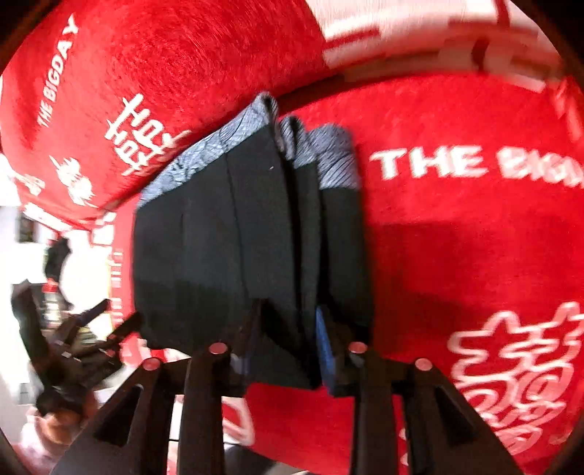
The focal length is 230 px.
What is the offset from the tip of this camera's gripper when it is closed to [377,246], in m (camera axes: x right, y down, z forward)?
(0.059, -0.039, 0.014)

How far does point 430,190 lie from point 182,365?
167 mm

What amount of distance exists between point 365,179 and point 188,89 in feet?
0.67

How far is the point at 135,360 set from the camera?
0.38 m

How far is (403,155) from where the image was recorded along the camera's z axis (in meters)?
0.13

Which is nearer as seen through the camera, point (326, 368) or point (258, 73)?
point (326, 368)

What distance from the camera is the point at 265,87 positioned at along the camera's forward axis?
0.18 m

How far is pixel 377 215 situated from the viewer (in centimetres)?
14.3

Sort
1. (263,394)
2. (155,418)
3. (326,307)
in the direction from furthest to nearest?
(263,394)
(326,307)
(155,418)

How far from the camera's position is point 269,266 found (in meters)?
0.13

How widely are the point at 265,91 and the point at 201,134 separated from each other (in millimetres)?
107

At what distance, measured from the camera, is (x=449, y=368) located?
0.356ft

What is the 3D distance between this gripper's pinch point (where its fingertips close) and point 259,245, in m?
0.04

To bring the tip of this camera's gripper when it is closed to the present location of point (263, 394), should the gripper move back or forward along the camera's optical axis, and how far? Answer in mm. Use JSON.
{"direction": "forward", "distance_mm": 56}

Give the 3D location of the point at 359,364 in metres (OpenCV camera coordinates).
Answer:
(0.025, 0.040, 0.070)

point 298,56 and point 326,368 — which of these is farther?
point 298,56

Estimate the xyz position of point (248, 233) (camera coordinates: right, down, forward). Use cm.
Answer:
(-2.4, -1.1, 13.9)

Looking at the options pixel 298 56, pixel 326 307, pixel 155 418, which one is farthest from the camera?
pixel 298 56

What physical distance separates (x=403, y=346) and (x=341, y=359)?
0.09 metres

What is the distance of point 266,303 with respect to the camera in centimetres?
12.7

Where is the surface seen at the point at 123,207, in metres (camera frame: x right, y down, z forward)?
(-0.409, -0.107, 0.444)

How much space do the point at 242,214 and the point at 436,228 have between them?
127 mm

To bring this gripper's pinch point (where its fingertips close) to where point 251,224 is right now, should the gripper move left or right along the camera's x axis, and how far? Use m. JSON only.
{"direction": "left", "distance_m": 0.024}

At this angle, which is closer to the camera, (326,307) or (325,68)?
(326,307)

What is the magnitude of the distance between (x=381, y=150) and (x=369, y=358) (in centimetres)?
13.8

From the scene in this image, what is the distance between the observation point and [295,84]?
0.578 feet

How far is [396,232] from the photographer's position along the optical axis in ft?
0.45
